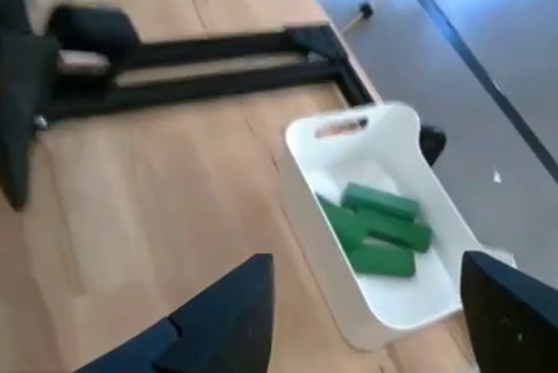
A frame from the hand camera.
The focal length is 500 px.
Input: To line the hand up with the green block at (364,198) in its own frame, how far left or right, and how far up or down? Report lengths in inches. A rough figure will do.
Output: Right by 1 inch; down by 5 inches
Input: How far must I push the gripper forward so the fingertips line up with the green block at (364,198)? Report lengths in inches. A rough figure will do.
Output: About 13 inches
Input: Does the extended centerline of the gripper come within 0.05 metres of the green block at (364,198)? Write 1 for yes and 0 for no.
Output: 0
